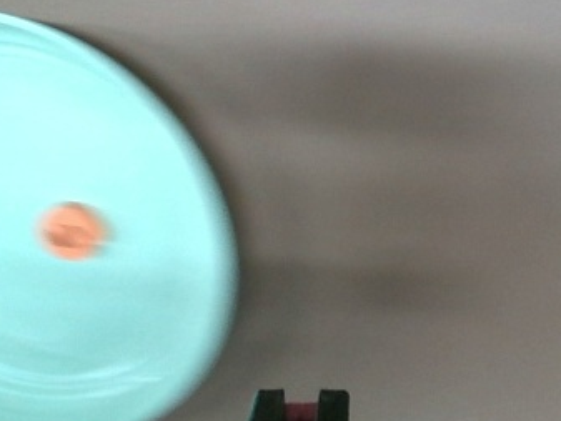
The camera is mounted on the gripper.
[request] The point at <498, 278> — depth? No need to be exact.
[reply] 0.27 m.
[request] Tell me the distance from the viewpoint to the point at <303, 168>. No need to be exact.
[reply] 0.27 m.
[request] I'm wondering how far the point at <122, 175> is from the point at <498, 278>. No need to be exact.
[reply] 0.17 m.
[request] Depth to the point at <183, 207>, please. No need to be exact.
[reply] 0.28 m.
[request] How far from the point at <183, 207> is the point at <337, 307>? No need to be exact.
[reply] 0.08 m.
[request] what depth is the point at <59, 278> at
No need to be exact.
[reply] 0.30 m.
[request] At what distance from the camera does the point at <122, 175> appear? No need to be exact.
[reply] 0.28 m.
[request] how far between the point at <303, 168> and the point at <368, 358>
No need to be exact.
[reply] 0.10 m.
